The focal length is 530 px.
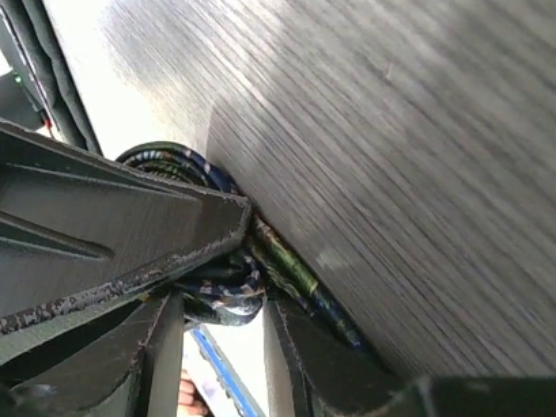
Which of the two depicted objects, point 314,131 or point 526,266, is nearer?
point 526,266

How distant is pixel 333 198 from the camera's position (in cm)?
10.0

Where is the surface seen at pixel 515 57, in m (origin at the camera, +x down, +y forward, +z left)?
(-0.014, 0.053, -0.022)

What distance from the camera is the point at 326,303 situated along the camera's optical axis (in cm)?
12.5

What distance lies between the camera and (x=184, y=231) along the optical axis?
0.132 meters

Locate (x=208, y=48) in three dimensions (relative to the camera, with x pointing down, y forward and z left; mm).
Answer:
(-34, 114, 15)

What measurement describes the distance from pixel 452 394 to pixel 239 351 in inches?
10.39

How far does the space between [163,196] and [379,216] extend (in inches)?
2.66

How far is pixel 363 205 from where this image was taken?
9.2 cm

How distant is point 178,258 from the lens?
0.417 feet

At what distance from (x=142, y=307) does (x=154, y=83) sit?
77 millimetres

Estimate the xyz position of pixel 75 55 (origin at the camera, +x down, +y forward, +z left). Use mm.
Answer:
(-76, 259, 101)

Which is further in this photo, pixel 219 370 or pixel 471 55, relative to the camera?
pixel 219 370

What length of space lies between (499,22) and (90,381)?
0.068 m

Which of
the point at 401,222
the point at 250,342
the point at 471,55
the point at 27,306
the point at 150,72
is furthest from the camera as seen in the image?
the point at 250,342

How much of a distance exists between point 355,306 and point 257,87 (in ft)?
0.167

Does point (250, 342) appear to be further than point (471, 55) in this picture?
Yes

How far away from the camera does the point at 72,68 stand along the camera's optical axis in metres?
0.291

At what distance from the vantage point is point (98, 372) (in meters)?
0.079

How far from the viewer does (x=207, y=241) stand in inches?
5.12

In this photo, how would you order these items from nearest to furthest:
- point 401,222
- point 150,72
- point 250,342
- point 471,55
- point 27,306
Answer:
point 471,55, point 401,222, point 27,306, point 150,72, point 250,342

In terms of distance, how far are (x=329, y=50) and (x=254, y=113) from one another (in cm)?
3.5

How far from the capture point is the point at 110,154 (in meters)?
0.329
